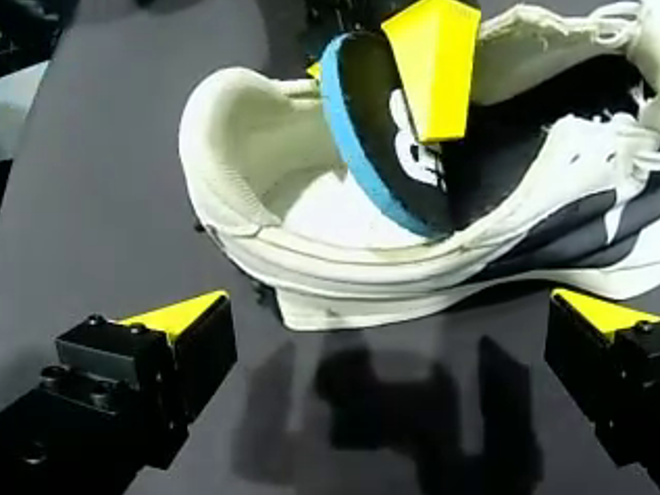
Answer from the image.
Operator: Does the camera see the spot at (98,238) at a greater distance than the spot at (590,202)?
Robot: yes
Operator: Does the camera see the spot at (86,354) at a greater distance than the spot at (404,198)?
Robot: no
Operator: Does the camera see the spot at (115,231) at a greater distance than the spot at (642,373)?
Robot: yes
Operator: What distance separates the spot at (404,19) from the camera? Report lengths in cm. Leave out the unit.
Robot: 10.7
